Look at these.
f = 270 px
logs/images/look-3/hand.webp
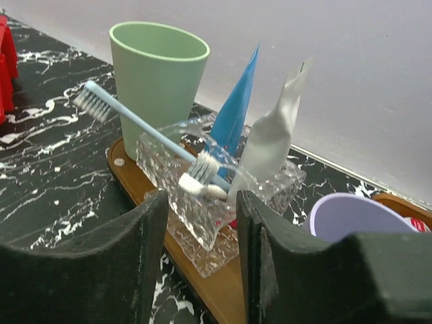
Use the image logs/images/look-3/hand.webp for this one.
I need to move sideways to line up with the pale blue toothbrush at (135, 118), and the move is 2 in to the left.
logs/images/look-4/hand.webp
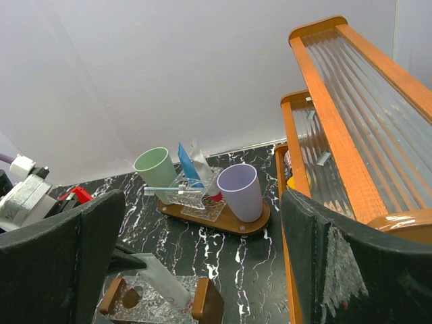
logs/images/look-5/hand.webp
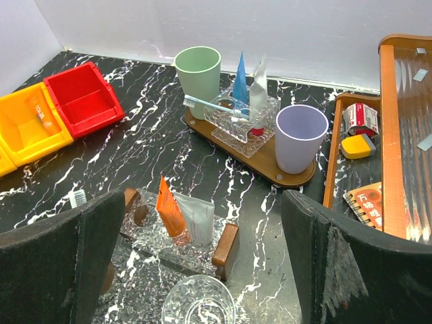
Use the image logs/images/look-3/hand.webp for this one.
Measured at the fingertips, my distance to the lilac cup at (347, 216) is 4 in.
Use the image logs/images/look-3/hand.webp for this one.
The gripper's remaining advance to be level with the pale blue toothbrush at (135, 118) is 2 in.
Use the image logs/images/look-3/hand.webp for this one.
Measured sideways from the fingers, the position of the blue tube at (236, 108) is 1 in to the right.
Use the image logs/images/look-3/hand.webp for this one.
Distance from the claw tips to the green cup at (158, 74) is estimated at 4 in.
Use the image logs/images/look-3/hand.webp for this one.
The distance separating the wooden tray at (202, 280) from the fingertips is 4 in.
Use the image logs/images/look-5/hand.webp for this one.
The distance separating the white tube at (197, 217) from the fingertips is 7 in.
